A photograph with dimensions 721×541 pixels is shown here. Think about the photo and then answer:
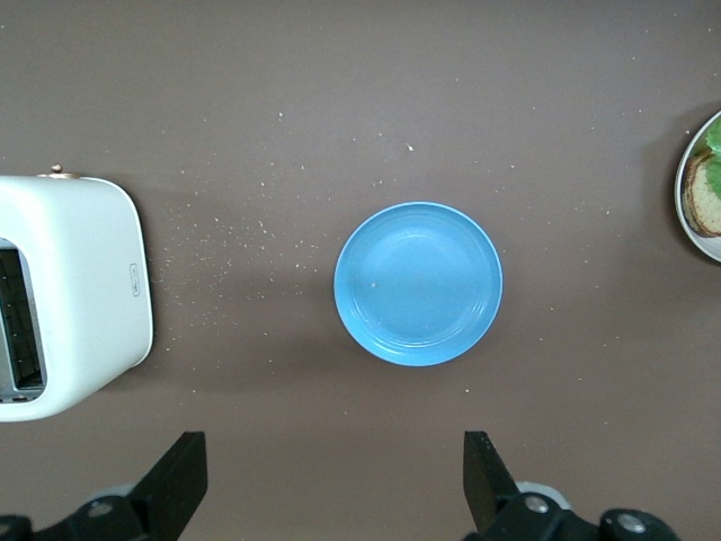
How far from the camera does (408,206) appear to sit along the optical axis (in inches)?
19.64

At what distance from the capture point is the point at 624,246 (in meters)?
0.53

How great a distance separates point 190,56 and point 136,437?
1.584 feet

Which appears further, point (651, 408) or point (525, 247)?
point (651, 408)

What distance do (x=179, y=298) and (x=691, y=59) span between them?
662mm

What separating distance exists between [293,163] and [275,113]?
60mm

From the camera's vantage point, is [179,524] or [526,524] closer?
[526,524]

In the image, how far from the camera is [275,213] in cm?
52.3

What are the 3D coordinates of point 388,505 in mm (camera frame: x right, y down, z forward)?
(32, 315, 595)

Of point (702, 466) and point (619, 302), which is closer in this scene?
point (619, 302)

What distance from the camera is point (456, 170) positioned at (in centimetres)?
51.5

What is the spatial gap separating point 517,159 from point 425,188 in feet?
0.37

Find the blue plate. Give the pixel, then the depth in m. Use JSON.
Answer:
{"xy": [417, 283], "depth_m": 0.531}

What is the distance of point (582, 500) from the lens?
0.59 m

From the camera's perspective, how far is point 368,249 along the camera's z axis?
1.709 ft

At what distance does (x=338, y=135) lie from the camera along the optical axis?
1.664 ft

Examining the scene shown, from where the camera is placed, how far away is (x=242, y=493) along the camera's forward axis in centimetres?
59.1

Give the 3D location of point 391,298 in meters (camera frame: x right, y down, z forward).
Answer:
(0.033, 0.028, 0.535)
